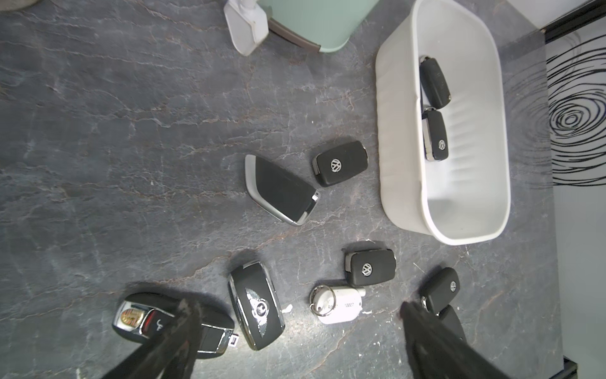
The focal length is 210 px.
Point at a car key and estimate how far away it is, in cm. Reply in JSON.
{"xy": [438, 292], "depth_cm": 26.9}
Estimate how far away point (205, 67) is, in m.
0.182
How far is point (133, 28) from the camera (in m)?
0.162
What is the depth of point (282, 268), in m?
0.201
